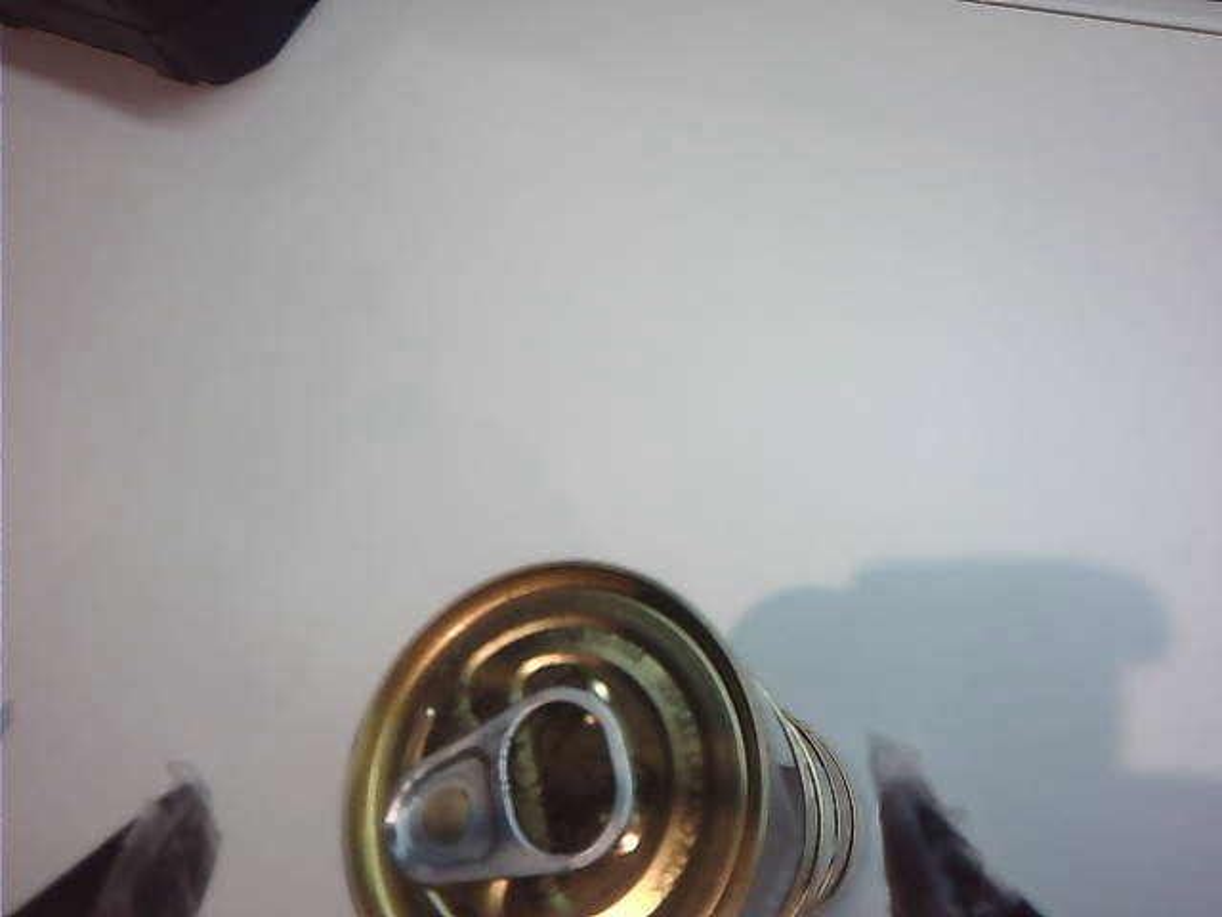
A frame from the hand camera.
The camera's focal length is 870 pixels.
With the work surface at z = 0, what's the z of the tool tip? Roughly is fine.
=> 18cm
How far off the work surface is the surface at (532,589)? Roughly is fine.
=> 17cm
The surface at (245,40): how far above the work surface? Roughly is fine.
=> 2cm
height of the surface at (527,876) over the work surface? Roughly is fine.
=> 17cm
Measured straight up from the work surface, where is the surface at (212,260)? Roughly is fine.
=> 0cm
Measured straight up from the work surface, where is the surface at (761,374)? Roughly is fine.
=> 0cm
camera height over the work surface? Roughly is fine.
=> 28cm
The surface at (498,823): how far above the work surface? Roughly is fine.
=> 18cm
